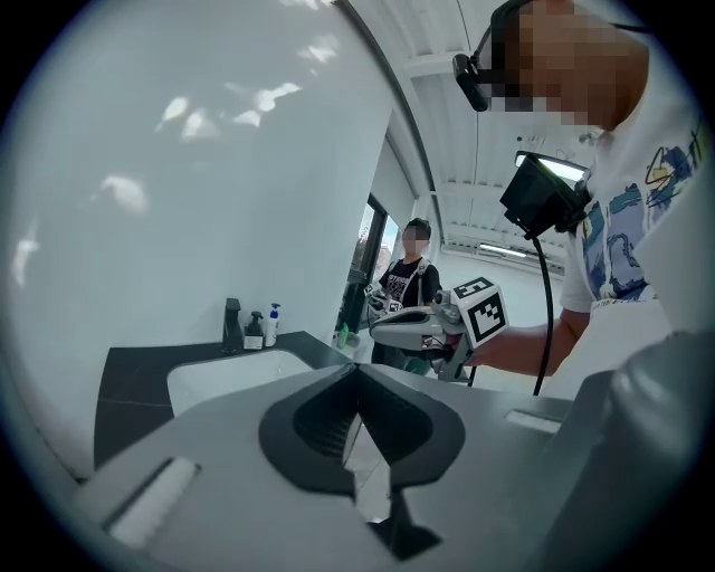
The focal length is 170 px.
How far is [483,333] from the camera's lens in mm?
183

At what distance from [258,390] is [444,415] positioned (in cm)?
8.1

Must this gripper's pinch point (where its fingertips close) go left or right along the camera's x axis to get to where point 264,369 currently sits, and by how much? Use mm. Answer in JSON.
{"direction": "left", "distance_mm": 350}

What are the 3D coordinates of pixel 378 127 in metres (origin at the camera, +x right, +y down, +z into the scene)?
(0.146, -1.092, 0.931)

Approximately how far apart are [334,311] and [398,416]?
39.40 inches

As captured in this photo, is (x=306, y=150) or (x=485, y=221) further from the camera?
(x=485, y=221)

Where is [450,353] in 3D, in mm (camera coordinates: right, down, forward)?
(130, 98, 207)

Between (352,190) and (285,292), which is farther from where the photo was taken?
(352,190)

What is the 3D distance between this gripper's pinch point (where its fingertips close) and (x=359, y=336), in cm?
155.8

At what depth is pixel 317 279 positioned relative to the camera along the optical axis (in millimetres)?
868

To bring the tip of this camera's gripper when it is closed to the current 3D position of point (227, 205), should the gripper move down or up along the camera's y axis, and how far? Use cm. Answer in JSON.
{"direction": "up", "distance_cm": 30.6}

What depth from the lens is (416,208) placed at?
7.894ft

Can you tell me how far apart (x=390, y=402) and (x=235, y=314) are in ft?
1.879

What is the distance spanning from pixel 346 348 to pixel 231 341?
44.85 inches

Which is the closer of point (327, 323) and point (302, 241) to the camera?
point (302, 241)

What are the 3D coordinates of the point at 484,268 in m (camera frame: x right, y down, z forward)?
(3.009, -0.349, 3.447)

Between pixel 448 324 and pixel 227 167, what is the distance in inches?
27.80

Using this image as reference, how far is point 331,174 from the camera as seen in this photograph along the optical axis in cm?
75.1

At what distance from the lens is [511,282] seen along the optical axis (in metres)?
3.112

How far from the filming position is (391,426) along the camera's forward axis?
70 millimetres

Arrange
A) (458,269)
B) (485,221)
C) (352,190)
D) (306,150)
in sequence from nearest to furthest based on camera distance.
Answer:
(306,150), (352,190), (485,221), (458,269)

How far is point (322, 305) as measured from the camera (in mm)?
943

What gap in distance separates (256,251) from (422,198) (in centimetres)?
258.8

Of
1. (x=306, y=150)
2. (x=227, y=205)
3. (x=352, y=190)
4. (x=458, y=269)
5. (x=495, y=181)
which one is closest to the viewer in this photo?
(x=227, y=205)

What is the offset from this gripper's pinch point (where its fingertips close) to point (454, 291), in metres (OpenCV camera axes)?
(0.140, -0.042, 0.127)

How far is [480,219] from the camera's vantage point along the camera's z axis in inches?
113.03

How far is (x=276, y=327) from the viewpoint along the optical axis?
61.3 centimetres
